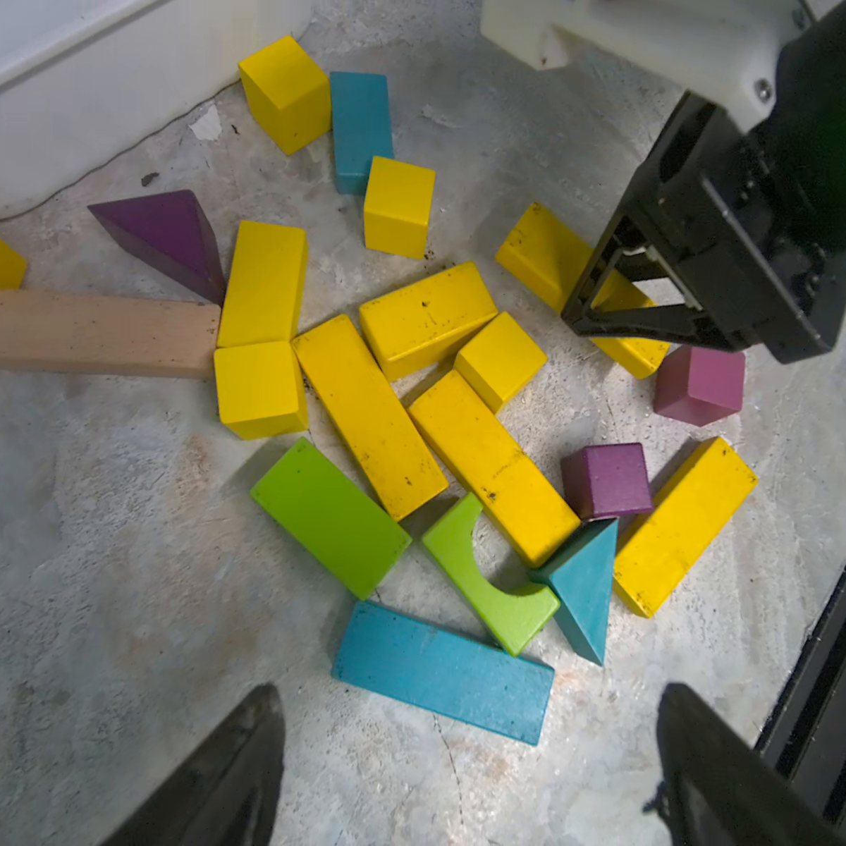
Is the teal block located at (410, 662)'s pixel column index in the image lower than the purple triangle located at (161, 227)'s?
No.
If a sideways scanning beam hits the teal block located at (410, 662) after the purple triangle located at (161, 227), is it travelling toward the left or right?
Right.
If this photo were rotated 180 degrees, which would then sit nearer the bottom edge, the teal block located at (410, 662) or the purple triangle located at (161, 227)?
The purple triangle.
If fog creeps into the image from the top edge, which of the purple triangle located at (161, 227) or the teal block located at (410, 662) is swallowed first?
The purple triangle.
